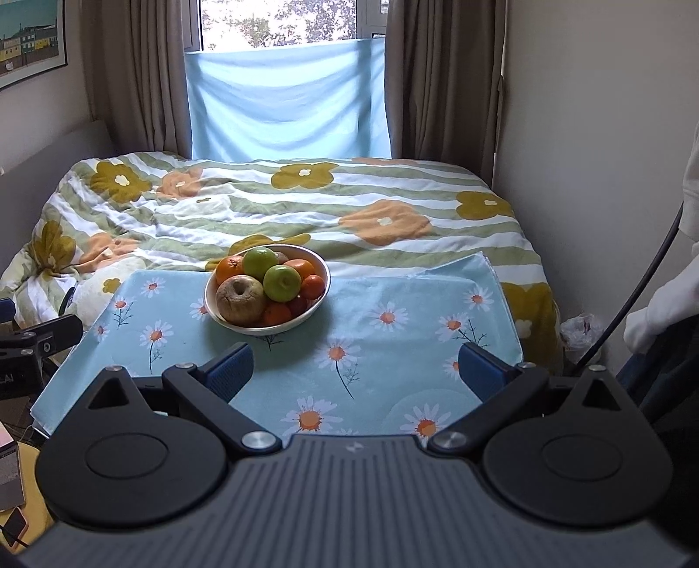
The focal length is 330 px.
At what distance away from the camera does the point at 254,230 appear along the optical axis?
1015 mm

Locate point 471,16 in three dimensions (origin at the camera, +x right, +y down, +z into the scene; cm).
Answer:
(53.4, -114.7, 107.0)

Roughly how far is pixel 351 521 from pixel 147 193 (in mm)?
1529

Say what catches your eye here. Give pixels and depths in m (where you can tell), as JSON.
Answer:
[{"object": "black cable", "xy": [642, 284]}, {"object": "wrinkled brownish apple", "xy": [240, 299], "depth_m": 0.416}, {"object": "light-blue daisy cloth", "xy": [371, 349], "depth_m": 0.430}, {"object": "white bowl", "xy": [316, 258], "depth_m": 0.530}]

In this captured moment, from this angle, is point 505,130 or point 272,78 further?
point 272,78

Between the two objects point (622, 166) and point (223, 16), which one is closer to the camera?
point (622, 166)

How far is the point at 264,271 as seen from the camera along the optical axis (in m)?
0.462

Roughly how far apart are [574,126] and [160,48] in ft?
6.065

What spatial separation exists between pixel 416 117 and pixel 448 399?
4.718 ft

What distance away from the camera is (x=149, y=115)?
1.361 metres

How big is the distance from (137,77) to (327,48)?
1.025 metres

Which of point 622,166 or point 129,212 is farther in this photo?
point 129,212

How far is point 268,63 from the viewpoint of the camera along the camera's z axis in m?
1.407

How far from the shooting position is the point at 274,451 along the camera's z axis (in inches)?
2.20

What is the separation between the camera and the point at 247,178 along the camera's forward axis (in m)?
1.263

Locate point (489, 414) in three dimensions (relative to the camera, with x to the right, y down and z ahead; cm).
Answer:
(3.1, 3.3, 6.5)

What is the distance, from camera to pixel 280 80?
146.4cm

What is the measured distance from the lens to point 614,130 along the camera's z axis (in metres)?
0.610
